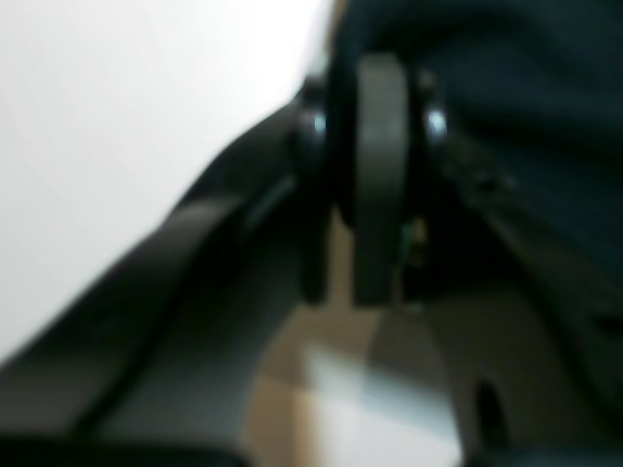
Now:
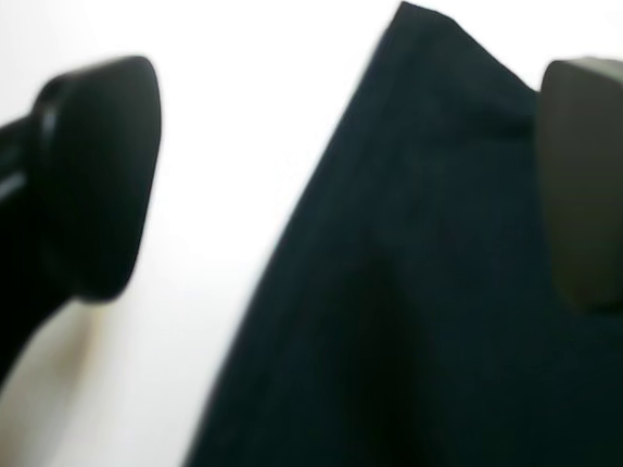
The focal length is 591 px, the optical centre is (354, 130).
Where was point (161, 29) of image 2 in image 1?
out of view
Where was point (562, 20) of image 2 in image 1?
out of view
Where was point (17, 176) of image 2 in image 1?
on the gripper
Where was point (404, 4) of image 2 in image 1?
out of view
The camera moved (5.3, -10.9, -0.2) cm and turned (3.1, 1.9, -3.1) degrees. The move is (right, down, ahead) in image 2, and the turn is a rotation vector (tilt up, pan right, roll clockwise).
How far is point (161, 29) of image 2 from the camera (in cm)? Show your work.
Same point in image 1: out of view, so can't triangulate
Estimated depth: about 22.4 cm
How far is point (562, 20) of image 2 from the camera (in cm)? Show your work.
Same point in image 1: out of view, so can't triangulate
Estimated depth: about 24.8 cm
